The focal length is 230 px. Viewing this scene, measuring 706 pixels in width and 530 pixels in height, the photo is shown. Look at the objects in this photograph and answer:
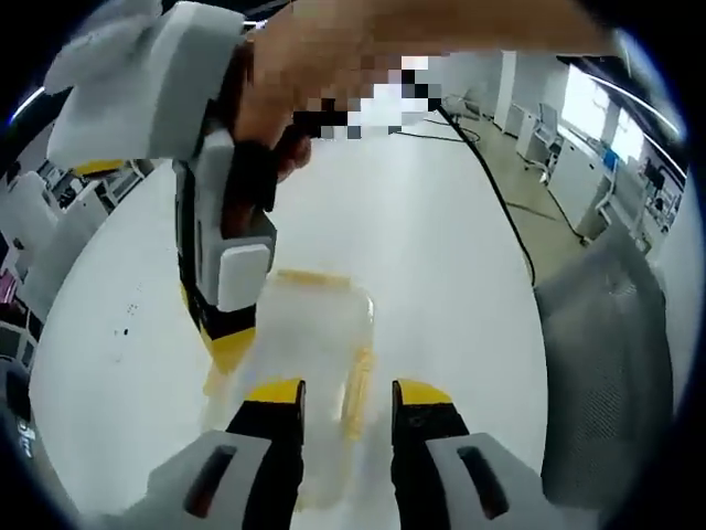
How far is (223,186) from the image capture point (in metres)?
0.063

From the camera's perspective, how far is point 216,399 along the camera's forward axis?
190 millimetres

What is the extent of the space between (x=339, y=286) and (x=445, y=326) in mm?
130

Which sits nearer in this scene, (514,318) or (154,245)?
(514,318)

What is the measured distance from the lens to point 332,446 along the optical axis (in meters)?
0.167

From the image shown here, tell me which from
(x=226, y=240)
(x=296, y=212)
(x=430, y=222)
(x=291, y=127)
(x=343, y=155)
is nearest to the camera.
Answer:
(x=226, y=240)

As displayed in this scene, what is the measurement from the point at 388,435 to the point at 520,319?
0.208m

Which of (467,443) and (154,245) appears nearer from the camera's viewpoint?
(467,443)

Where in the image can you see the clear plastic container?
(312,364)

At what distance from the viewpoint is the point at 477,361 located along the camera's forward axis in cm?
20.8

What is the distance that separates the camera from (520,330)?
223mm

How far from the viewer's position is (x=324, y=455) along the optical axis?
0.162m

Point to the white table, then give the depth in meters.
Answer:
(441,276), 0.276 meters

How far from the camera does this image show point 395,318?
0.246 meters

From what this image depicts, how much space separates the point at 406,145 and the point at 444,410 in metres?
0.606

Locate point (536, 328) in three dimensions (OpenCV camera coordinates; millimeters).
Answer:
(239, 70, 221)

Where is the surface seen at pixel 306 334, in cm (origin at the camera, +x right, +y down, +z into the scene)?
(-4.6, 6.3, 23.8)

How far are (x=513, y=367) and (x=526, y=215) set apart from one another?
2065mm

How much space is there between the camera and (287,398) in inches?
3.11
